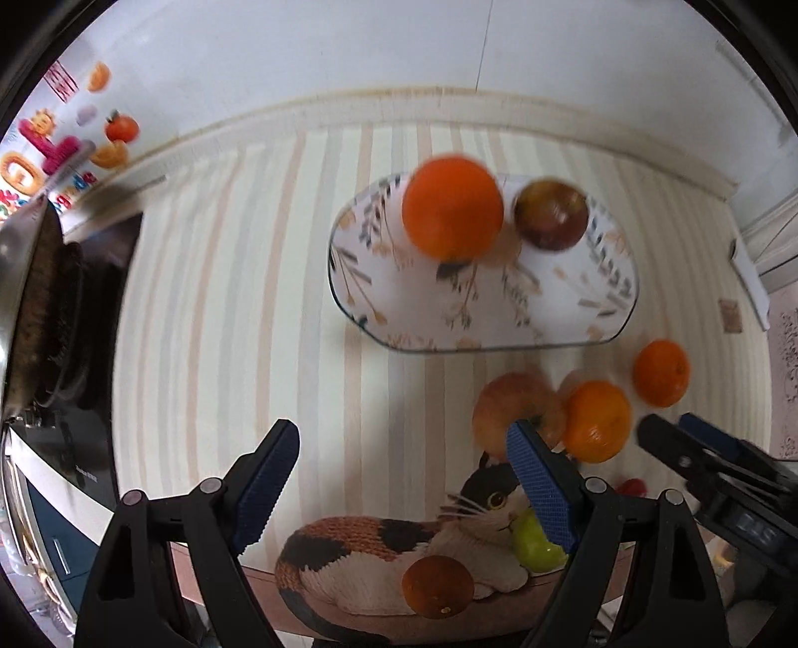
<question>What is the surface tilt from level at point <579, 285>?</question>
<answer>Approx. 2°</answer>
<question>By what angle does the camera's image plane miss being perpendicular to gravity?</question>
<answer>Approx. 14°</answer>
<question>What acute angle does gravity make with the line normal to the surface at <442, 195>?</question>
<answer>Approx. 28°</answer>
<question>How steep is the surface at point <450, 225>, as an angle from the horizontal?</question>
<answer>Approx. 43°</answer>
